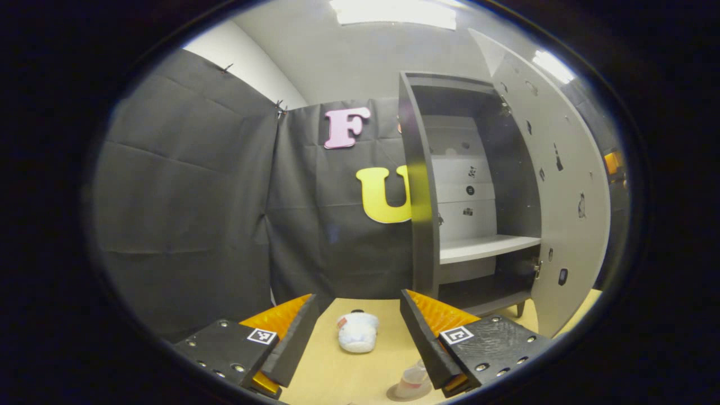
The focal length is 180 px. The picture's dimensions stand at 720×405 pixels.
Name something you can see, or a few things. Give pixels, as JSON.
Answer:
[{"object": "cabinet door", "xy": [568, 185]}, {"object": "coaster", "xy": [406, 393]}]

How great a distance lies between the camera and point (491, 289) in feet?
1.52

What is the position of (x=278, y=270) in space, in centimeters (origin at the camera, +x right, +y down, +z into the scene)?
(-44.9, 41.6, 86.5)

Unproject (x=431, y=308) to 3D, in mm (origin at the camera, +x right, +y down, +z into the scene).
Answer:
(54, 88, 105)

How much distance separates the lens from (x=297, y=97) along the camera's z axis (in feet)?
7.00

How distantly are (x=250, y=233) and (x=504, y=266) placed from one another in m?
1.17

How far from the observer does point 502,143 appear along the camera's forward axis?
0.51 m

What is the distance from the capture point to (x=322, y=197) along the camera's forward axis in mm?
918

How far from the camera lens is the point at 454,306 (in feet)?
1.41

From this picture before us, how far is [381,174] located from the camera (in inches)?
35.66

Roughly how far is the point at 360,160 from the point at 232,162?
26.96 inches

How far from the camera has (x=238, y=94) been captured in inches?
27.89

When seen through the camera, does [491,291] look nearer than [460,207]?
Yes

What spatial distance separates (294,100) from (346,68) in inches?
35.93

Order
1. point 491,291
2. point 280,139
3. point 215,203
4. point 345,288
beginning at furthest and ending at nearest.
point 280,139 → point 345,288 → point 215,203 → point 491,291

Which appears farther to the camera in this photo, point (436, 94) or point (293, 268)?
point (293, 268)

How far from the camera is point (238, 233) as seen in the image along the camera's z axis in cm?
69.6

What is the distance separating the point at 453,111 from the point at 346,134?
24.58 inches
